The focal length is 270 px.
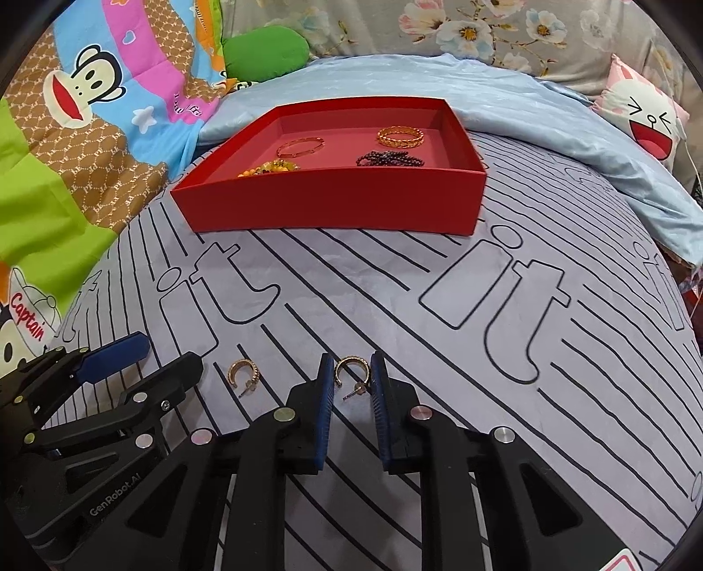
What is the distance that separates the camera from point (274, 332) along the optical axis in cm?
14.8

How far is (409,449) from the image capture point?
6.7 centimetres

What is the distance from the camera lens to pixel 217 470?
0.197 feet

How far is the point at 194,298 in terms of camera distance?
6.68 inches

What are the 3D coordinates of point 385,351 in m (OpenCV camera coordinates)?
(0.017, 0.028, 0.135)

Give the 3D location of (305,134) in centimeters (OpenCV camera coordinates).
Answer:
(-6.8, -23.1, 33.6)

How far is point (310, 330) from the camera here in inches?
5.76

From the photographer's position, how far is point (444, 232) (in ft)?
0.583

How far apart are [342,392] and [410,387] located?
43mm

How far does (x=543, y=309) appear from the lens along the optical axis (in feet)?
0.443

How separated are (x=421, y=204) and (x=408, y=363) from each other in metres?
0.098

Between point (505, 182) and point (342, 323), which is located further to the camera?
point (505, 182)

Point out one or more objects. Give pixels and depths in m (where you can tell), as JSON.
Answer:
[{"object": "bracelets", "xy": [400, 137]}, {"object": "tray", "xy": [334, 202], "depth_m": 0.173}]

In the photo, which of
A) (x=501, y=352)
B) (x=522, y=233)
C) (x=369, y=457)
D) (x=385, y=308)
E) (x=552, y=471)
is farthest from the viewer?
(x=522, y=233)

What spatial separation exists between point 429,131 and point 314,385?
1.134 ft

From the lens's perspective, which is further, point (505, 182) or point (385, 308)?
point (505, 182)

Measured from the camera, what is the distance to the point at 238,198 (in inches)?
7.03

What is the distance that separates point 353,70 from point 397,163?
0.638m
